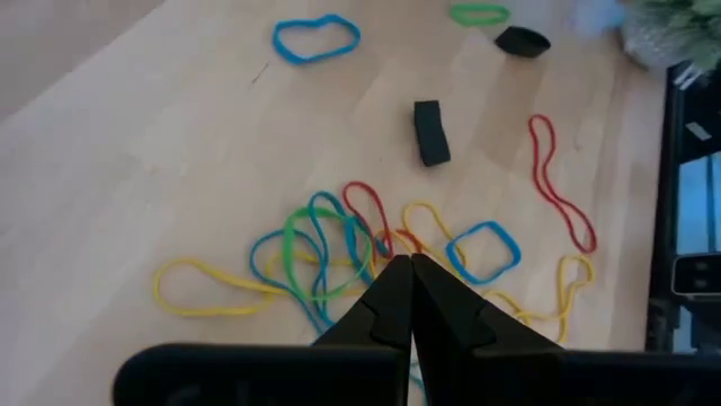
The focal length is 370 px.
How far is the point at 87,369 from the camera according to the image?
166 mm

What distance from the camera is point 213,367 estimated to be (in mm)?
36

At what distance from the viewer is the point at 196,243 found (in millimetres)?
200

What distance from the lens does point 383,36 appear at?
30.5 cm

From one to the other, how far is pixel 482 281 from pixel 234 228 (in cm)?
17.8

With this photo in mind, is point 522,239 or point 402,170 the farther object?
point 522,239

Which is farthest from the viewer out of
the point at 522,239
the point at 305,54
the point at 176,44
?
the point at 522,239

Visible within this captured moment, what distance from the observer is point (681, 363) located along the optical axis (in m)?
0.033

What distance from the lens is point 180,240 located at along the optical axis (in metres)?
0.197

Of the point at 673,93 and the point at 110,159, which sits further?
the point at 673,93

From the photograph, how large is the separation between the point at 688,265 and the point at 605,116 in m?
0.175

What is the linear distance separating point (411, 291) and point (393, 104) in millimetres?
229

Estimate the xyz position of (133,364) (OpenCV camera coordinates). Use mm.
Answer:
(-23, 16, 36)

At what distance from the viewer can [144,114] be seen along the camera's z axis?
209 mm

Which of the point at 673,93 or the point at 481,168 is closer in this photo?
the point at 481,168

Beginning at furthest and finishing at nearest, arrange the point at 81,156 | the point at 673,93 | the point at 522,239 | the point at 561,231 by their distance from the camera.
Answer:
the point at 673,93
the point at 561,231
the point at 522,239
the point at 81,156

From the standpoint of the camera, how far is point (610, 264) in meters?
0.335

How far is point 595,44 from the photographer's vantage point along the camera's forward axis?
448 mm

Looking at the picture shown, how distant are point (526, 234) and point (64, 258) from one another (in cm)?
30.9

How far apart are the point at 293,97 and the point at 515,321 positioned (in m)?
0.224

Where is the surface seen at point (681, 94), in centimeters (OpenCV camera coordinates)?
(43.7, -15.5, 49.7)

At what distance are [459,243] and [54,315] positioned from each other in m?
0.240

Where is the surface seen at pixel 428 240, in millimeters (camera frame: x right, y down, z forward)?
(46, 24, 262)
